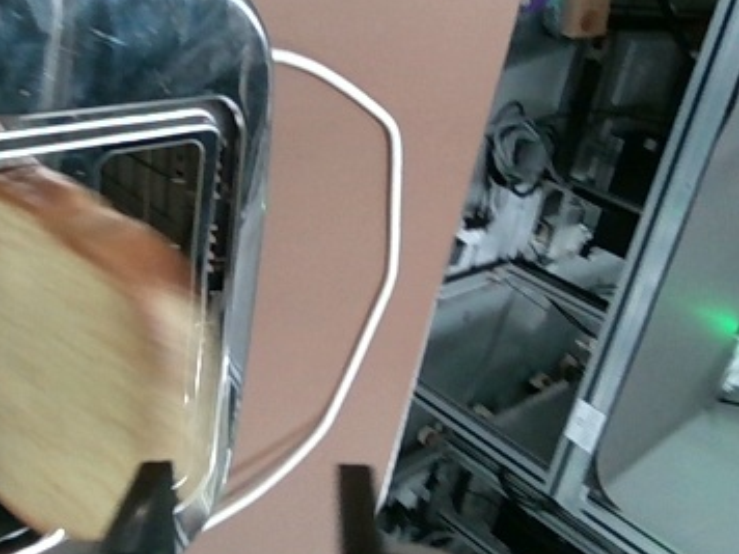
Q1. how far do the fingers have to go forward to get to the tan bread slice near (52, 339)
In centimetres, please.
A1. Around 1.8cm forward.

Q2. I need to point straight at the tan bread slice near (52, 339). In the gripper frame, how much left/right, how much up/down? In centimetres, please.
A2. The gripper should go 4.7cm to the left and 3.1cm up.

